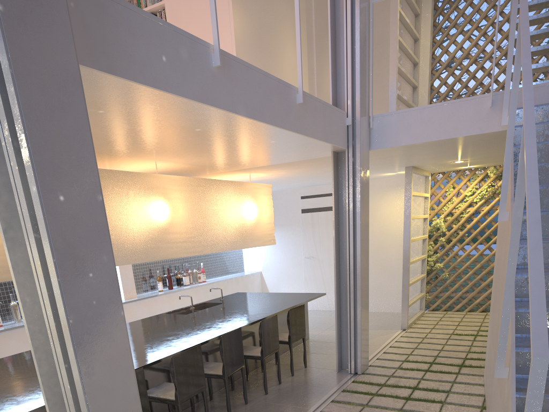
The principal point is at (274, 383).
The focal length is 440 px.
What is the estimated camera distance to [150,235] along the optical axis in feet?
7.31

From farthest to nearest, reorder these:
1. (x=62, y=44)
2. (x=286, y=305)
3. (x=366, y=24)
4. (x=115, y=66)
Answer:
(x=286, y=305) → (x=366, y=24) → (x=115, y=66) → (x=62, y=44)

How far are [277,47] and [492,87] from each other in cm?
155

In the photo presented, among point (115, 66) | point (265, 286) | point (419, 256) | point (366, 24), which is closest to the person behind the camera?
point (115, 66)

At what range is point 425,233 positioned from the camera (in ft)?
13.0

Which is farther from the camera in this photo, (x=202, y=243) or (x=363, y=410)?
(x=202, y=243)

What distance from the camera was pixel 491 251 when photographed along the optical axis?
3952mm

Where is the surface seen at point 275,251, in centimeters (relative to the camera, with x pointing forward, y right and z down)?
(478, 1, -143)

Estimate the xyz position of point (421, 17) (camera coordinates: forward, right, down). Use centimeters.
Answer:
(350, 116, -291)

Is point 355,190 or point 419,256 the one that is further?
point 419,256

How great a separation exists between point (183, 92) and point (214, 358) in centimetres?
144

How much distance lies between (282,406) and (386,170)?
2242 millimetres

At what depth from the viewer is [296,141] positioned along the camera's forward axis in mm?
1990

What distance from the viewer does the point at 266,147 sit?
2070 mm

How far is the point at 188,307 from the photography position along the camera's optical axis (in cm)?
320

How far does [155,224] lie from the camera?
225 centimetres

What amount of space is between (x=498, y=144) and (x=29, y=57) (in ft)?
8.36

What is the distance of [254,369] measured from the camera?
9.48 ft

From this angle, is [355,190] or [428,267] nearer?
[355,190]

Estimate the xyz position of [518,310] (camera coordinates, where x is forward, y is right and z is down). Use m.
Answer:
(1.30, 0.72, -0.21)

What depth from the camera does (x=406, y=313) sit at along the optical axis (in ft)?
11.9

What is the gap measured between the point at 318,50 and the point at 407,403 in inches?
114

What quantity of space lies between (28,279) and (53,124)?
1.06 ft
